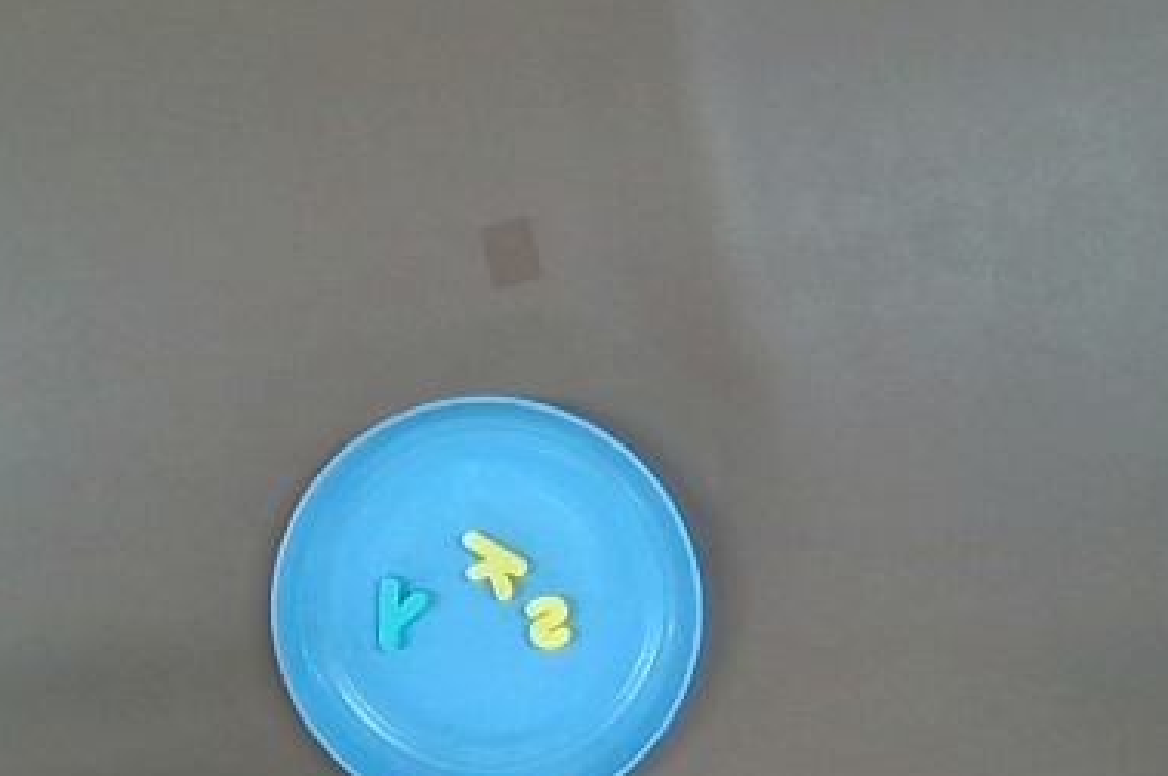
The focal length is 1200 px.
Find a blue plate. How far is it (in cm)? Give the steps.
Pixel: (485, 608)
Edge pixels: (272, 609), (701, 609)
Span in pixels = 701 - 272 = 429 px
Actual span ≈ 19.8 cm
Distance from the camera = focal length · actual span / span in pixels = 1200 · 19.8 / 429 = 55.4 cm
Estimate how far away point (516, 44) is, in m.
0.56
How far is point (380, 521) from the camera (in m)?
0.56
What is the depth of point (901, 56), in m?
0.55
